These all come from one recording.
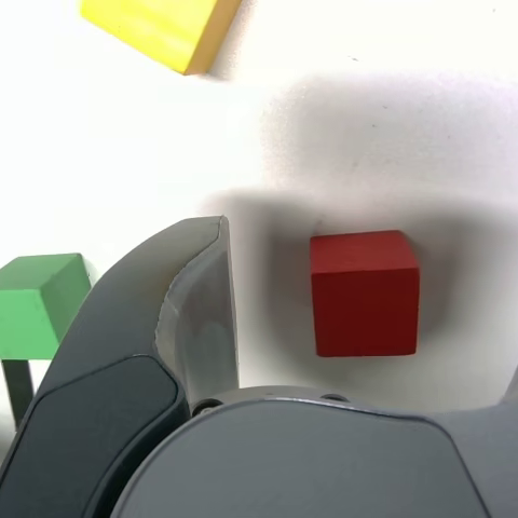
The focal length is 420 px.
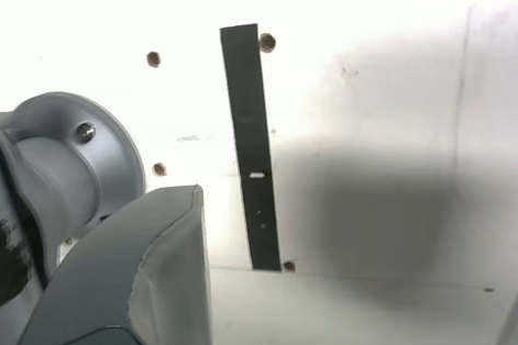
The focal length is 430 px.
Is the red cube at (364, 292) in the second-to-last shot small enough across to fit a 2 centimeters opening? Nope.
